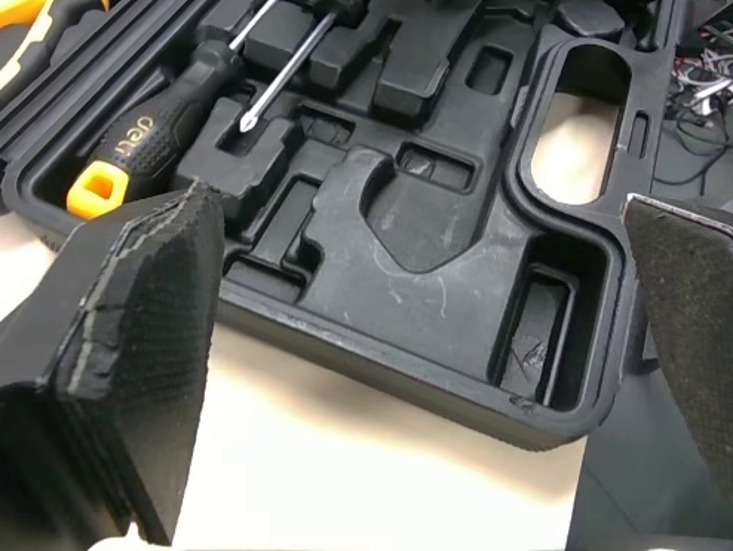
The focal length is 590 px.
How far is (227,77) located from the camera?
0.724 feet

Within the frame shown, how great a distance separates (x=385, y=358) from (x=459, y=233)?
0.060m

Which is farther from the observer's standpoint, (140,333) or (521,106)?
(521,106)

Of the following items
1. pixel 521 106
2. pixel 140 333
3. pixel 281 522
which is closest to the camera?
pixel 140 333

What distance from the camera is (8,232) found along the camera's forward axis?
8.16 inches

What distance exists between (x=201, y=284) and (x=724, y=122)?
1.433 m

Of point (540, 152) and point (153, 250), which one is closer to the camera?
point (153, 250)

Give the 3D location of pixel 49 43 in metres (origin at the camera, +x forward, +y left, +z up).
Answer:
(0.214, 0.117, 0.085)

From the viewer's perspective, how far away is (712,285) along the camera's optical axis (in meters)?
0.074

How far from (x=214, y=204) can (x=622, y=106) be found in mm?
176

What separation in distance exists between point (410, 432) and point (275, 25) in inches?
6.57

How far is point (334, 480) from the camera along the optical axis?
0.548ft

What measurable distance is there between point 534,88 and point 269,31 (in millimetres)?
108

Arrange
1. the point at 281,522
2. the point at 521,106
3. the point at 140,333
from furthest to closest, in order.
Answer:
the point at 521,106 → the point at 281,522 → the point at 140,333

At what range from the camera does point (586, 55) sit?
229 millimetres

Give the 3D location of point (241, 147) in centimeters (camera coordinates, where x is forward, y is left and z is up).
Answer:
(21.0, 4.5, 4.6)

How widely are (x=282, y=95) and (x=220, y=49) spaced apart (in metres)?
0.029

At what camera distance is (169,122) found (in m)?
0.205

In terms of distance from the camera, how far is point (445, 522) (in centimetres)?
16.1

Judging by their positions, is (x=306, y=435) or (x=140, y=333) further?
(x=306, y=435)

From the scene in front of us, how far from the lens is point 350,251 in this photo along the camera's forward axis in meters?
0.184

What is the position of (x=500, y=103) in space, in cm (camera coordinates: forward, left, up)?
(23.4, -5.5, 7.1)

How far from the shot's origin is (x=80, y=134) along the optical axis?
0.646 feet
